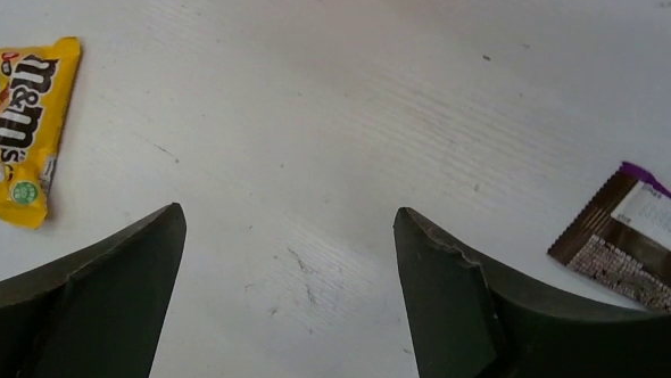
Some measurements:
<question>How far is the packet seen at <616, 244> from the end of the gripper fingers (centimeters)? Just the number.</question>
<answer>18.0</answer>
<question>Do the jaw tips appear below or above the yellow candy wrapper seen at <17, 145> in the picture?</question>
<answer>below</answer>
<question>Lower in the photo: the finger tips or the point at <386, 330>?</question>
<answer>the point at <386, 330></answer>
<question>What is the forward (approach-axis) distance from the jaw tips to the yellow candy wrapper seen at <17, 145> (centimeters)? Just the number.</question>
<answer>11.7</answer>
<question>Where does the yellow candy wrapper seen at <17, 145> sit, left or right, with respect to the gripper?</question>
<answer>left</answer>
